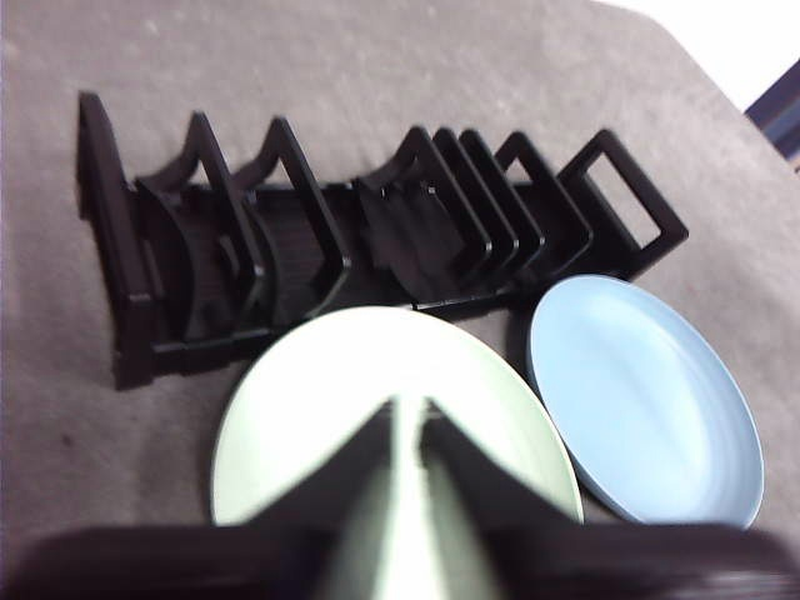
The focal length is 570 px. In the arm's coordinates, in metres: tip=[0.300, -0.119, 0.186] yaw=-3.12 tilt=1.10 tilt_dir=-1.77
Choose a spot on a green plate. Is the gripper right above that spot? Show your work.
Green plate: pixel (326, 400)
Where the gripper would land: below the picture
Error right in the picture ≈ 0.023 m
Error up in the picture ≈ 0.106 m
Picture right, in the arm's axes = (cos(yaw), sin(yaw)) = (cos(-3.12), sin(-3.12)) = (-1.000, -0.022)
Picture up, in the arm's axes = (-sin(yaw), cos(yaw)) = (0.022, -1.000)
Move = error right × picture right + error up × picture up = 0.023 × (-1.000, -0.022) + 0.106 × (0.022, -1.000) = (-0.021, -0.107) m
Target = tip + move = (0.300, -0.119) + (-0.021, -0.107) = (0.279, -0.226) m
Length of the move = √((-0.021)² + (-0.107)²) = 0.109 m
Lined up (within 0.02 m)? 0.109 ≥ 0.02, so no
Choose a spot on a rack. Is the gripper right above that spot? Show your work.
Rack: pixel (431, 239)
Where the gripper would land: below the picture
Error right in the picture ≈ 0.075 m
Error up in the picture ≈ 0.220 m
Picture right, in the arm's axes = (cos(yaw), sin(yaw)) = (cos(-3.12), sin(-3.12)) = (-1.000, -0.022)
Picture up, in the arm's axes = (-sin(yaw), cos(yaw)) = (0.022, -1.000)
Move = error right × picture right + error up × picture up = 0.075 × (-1.000, -0.022) + 0.220 × (0.022, -1.000) = (-0.070, -0.222) m
Target = tip + move = (0.300, -0.119) + (-0.070, -0.222) = (0.230, -0.341) m
Length of the move = √((-0.070)² + (-0.222)²) = 0.233 m
Lined up (within 0.02 m)? 0.233 ≥ 0.02, so no
